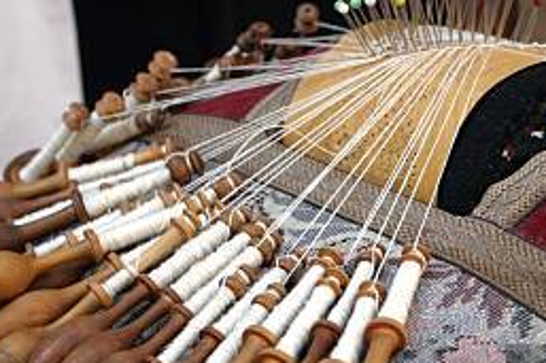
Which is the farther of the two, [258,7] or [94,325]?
[258,7]

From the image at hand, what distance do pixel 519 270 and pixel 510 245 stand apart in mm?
17

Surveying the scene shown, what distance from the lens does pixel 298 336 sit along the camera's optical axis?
0.66m

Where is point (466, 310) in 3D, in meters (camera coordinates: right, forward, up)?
(0.08, 0.66, -0.05)

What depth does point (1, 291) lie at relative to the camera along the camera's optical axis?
0.73 meters

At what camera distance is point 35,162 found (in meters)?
0.89

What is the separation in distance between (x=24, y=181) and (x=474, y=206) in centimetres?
28

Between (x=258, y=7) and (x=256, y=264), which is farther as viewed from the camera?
(x=258, y=7)

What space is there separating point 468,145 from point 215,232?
0.13m

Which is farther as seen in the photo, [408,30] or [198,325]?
[408,30]

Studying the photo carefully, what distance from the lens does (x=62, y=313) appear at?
0.73m

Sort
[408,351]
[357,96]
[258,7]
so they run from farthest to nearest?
[258,7] → [357,96] → [408,351]

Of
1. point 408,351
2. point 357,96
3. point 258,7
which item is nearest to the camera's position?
point 408,351

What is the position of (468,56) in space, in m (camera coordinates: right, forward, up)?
(0.10, 0.79, 0.06)

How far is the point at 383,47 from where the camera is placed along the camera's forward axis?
2.73 ft

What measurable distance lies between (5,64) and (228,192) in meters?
0.50

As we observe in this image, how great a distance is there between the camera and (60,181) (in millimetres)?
838

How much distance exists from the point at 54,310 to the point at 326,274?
126mm

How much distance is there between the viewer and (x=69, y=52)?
4.28 feet

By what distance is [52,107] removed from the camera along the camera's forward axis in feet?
4.23

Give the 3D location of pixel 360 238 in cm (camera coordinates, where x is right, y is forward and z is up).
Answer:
(4, 73, -3)

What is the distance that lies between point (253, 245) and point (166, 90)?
190 millimetres

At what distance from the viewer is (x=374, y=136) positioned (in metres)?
0.78
